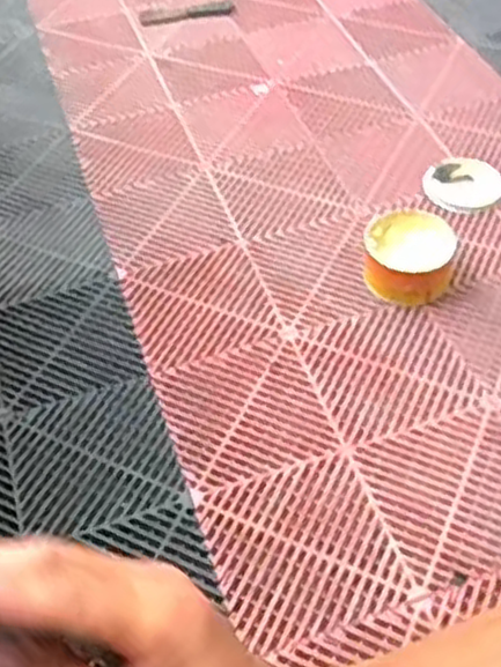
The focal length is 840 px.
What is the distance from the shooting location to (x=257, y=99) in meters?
1.566

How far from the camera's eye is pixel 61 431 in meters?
1.077

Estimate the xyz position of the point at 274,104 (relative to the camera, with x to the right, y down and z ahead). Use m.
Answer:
(0.046, -0.430, 1.552)

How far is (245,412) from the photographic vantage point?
1085 millimetres

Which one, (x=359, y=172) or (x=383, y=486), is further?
(x=359, y=172)

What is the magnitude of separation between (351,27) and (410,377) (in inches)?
37.80

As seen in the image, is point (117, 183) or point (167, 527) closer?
point (167, 527)

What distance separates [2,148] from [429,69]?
821mm

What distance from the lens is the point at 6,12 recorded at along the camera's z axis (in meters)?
1.899

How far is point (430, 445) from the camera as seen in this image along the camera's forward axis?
1.042 m

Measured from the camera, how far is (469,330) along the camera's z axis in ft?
3.801

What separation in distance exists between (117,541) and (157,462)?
11.4cm

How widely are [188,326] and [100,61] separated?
0.796 metres

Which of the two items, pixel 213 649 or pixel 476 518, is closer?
pixel 213 649

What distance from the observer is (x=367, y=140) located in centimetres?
146.2

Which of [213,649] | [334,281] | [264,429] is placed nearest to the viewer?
[213,649]

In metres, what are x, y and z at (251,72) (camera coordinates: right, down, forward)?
(0.003, -0.525, 1.657)

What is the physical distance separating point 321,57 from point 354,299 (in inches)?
26.75

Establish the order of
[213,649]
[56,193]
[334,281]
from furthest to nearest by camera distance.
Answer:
[56,193] → [334,281] → [213,649]

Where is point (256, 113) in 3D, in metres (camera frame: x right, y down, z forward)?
(0.011, -0.406, 1.529)

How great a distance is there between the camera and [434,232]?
120.7cm

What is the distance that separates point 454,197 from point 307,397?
1.524 ft

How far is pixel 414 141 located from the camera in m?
1.459
